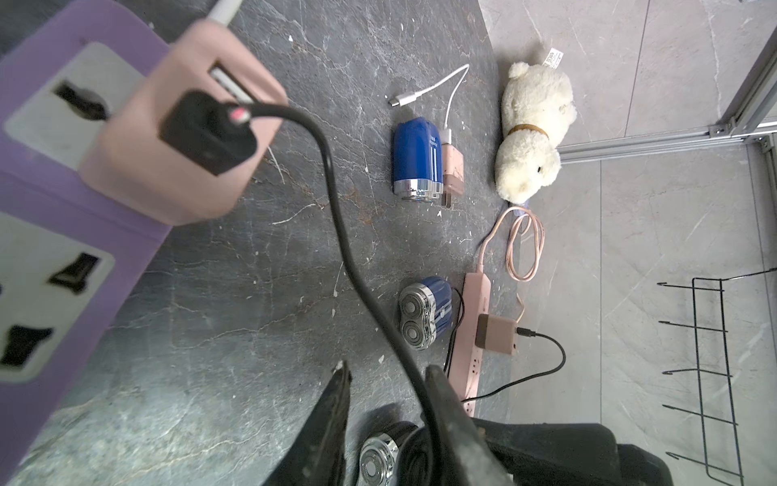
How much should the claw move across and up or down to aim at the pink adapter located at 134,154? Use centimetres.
4.8 to the left; 7.7 up
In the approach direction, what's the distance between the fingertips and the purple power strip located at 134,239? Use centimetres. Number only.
1.3
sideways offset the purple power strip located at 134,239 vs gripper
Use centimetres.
8.0 to the left
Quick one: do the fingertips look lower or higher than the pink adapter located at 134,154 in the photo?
lower
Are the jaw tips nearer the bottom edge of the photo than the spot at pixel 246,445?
no
